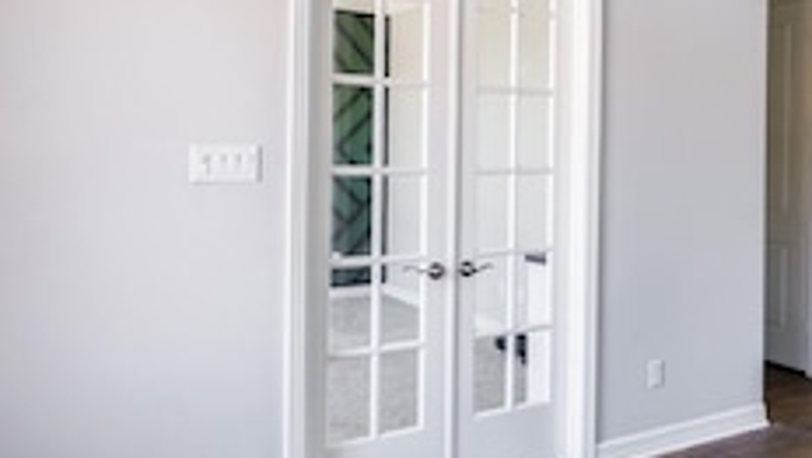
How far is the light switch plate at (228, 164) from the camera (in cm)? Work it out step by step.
Edge pixels: (187, 164), (261, 164)
Physical size ~ 22.6 cm
Apparent size = 261 - 187 = 74 px
Focal length ~ 800 px
Distance = focal length * physical size / apparent size = 800 * 22.6 / 74 = 244.3 cm
